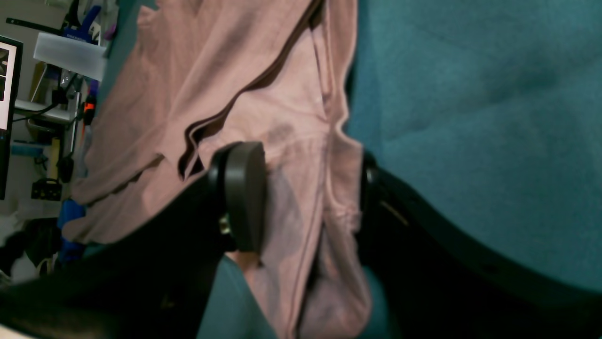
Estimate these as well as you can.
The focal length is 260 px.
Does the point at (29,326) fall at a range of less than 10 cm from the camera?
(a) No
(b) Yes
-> (b)
